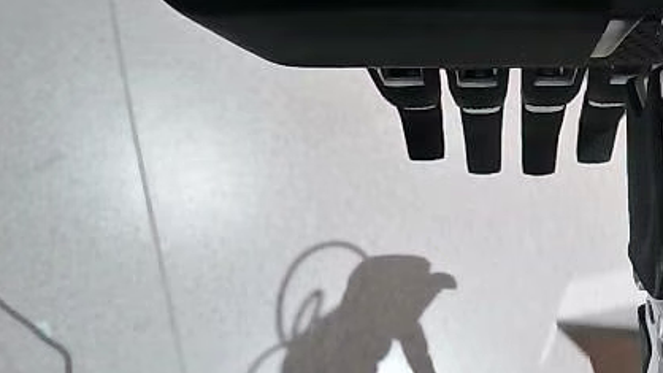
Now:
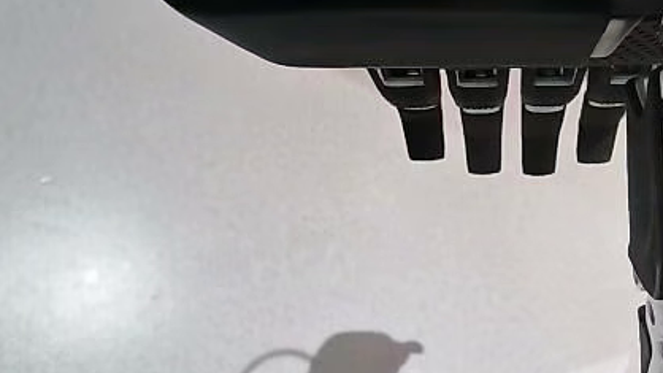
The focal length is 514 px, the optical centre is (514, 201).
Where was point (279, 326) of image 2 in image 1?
[400, 175]
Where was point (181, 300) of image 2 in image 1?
[308, 140]
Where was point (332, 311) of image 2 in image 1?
[449, 167]
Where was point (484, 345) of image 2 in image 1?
[596, 216]
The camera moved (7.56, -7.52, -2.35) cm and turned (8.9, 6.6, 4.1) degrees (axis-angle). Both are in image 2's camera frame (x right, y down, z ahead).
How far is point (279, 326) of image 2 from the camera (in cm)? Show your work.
Same point in image 1: (400, 175)
Lens distortion: small
Without the rotation = (400, 175) rotated by (-8.9, -6.6, -4.1) degrees = (336, 266)
Shift in y = 266 - 326 = -60 px
Pixels from centre = 266 - 201 = 65 px
Depth = (focal length * move down - pixels from centre * move ahead) / shift = (514 * (-7.52) - 65 * (-2.35)) / (-60) = (-3865.28 - (-152.75)) / (-60) = -3712.53 / (-60) = 61.9 cm
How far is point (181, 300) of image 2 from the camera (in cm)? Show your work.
Same point in image 1: (308, 140)
Lens distortion: small
Without the rotation = (308, 140) rotated by (-8.9, -6.6, -4.1) degrees = (235, 237)
Shift in y = 237 - 300 = -63 px
Pixels from centre = 237 - 201 = 36 px
Depth = (focal length * move down - pixels from centre * move ahead) / shift = (514 * (-7.52) - 36 * (-2.35)) / (-63) = (-3865.28 - (-84.6)) / (-63) = -3780.68 / (-63) = 60.0 cm
